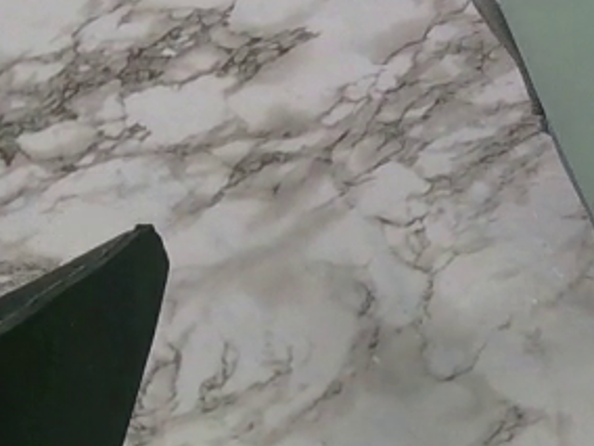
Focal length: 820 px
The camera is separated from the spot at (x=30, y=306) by 11.2 cm.
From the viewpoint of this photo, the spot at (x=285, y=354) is 43.7 cm away.
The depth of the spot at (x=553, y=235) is 47.1 cm.
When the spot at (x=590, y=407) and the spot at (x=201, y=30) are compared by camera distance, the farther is the spot at (x=201, y=30).
